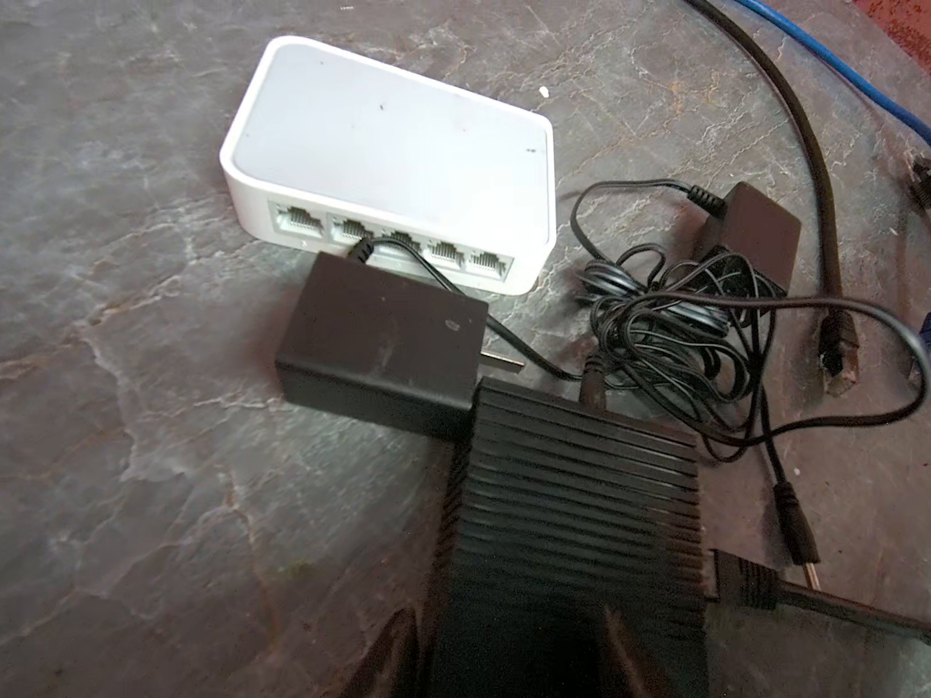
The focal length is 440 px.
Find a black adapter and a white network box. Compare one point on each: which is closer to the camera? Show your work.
Black adapter: at (377, 356), depth ≈ 11.0 cm
White network box: at (360, 149), depth ≈ 14.1 cm
Compare the depths: 11.0 < 14.1
Closer: black adapter
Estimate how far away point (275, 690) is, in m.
0.098
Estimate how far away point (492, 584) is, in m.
0.094
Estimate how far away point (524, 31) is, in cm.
23.8
